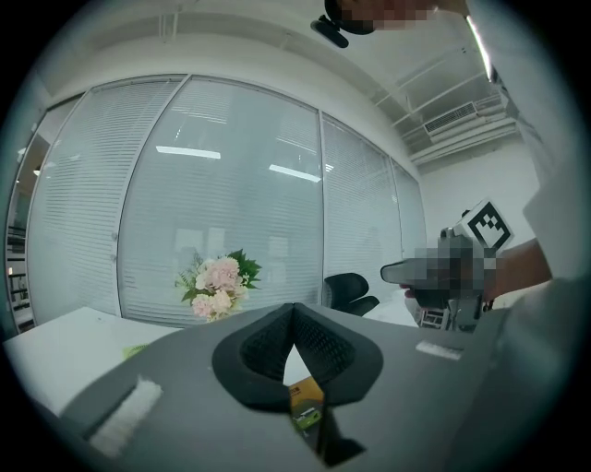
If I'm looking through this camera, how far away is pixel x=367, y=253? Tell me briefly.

Approximately 99.5 cm.

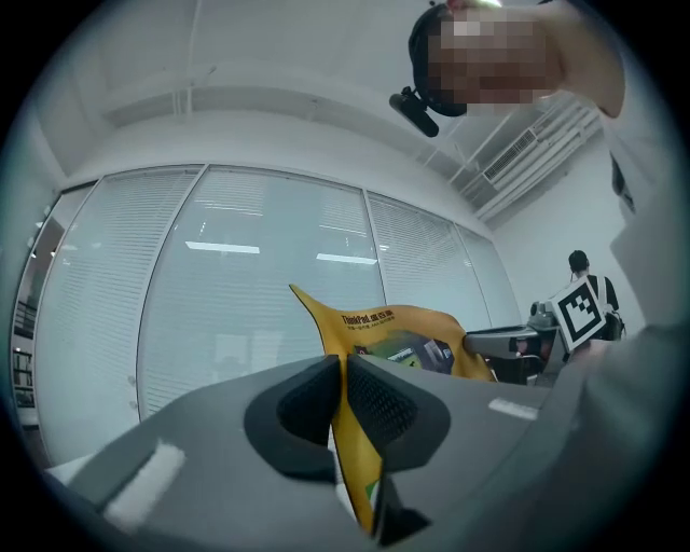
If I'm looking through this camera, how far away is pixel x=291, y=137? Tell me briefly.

Approximately 111.3 cm.

